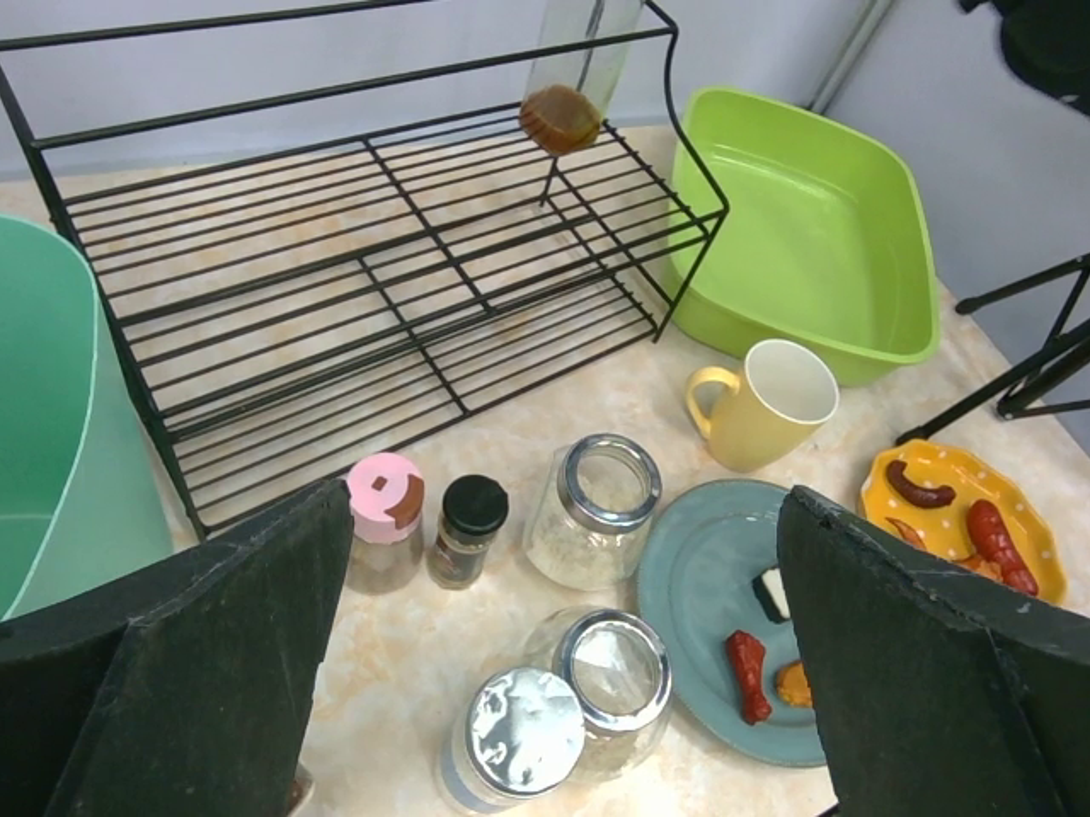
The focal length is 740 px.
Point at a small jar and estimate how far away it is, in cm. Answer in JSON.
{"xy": [588, 531], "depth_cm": 47.8}
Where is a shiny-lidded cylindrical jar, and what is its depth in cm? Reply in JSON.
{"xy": [591, 642], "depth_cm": 42.3}
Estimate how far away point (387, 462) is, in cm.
45.0
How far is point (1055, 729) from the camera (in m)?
0.07
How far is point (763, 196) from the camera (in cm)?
87.2
